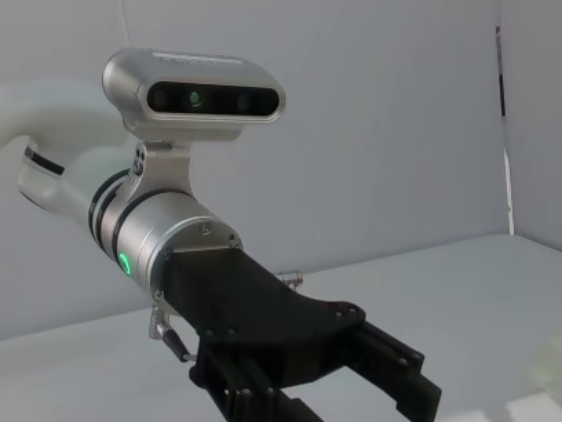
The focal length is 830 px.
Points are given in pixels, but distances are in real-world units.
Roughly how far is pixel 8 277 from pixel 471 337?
0.464m

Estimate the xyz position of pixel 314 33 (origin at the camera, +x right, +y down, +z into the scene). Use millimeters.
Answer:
(35, -185, 878)

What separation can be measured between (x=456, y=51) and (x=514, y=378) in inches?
17.00

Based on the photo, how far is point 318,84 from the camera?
89.2cm

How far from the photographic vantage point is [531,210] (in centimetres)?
94.0

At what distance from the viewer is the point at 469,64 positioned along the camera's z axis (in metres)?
0.930

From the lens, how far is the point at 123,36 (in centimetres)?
82.8

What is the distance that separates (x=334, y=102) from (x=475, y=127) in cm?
17.3

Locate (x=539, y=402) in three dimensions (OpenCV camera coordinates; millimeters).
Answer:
(179, 132, 574)

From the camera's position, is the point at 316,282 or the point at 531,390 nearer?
the point at 531,390

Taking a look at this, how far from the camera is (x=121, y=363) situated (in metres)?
0.746

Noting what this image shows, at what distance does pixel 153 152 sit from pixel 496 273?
1.687 feet

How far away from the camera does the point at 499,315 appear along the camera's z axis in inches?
29.10

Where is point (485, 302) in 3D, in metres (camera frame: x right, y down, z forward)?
(0.191, 0.086, 0.774)

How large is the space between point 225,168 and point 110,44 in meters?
0.170

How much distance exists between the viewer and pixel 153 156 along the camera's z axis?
43.6cm

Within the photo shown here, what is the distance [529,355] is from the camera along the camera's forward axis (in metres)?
0.649

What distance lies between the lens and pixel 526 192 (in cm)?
94.3

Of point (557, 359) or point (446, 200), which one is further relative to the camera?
point (446, 200)

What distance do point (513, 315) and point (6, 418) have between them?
43.4 centimetres
